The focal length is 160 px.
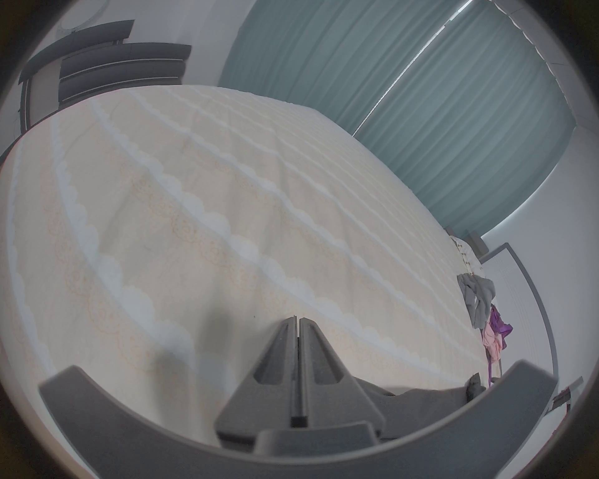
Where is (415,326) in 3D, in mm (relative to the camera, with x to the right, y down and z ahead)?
(161, 120, 174)

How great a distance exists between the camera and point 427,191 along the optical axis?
122.2 centimetres

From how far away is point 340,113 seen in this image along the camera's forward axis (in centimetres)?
116.1

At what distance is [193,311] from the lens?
0.260ft

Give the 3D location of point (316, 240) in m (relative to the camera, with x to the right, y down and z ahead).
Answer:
(0.018, 0.002, 0.167)

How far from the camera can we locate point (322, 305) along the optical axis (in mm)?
128

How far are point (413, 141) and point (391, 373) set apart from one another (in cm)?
160.0

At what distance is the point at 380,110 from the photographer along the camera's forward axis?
102.1 centimetres

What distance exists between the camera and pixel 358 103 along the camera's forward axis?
1056mm

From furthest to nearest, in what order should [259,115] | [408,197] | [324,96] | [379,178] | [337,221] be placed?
1. [324,96]
2. [408,197]
3. [379,178]
4. [259,115]
5. [337,221]

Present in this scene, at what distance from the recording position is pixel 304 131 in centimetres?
39.0

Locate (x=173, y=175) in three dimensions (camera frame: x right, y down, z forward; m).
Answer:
(-0.114, -0.058, 0.118)

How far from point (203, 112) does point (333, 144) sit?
14.97 inches

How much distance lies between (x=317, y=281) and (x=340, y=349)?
2.36 inches

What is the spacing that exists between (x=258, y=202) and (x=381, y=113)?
152.2cm

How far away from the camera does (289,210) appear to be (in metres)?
0.171

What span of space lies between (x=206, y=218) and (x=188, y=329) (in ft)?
0.266

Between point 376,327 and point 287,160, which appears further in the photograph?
point 287,160

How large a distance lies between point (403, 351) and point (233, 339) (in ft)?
0.594

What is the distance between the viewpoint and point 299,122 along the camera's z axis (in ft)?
1.445

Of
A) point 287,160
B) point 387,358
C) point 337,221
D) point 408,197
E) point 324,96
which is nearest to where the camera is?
point 387,358

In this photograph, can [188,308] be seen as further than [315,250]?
No

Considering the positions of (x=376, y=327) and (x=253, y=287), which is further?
(x=376, y=327)
